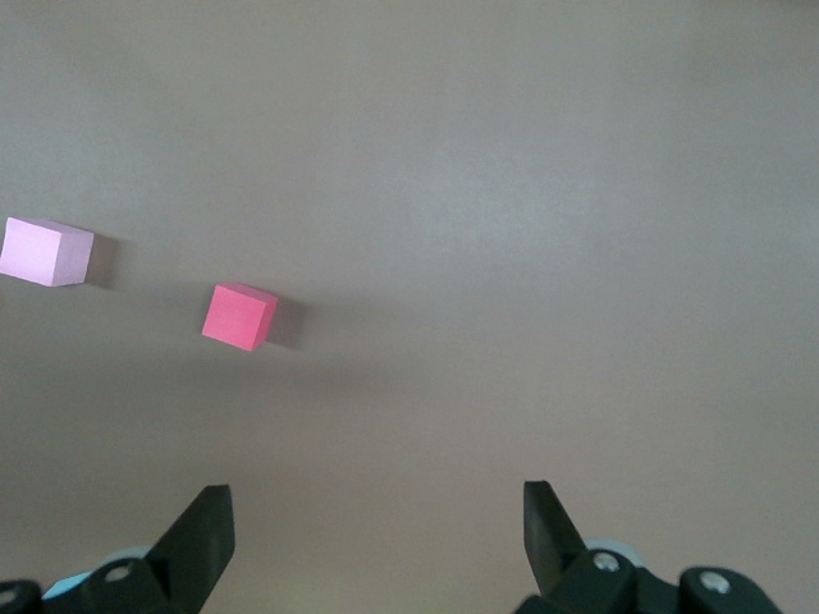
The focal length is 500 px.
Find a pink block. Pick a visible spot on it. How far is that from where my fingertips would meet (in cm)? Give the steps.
Where the fingertips would meet: pixel (380, 489), depth ~ 16.4 cm
Pink block: pixel (239, 314), depth ~ 56.3 cm
Ahead = object depth - fingertip depth = 56.3 - 16.4 = 39.9 cm
Right of the fingertips ~ -18.6 cm
Down from the fingertips ~ -5.4 cm
Total distance = sqrt(ahead**2 + right**2 + down**2) = sqrt(39.9**2 + (-18.6)**2 + (-5.4)**2) = 44.4 cm
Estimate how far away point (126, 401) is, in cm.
63.7
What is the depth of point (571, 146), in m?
0.591
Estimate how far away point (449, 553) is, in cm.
67.1
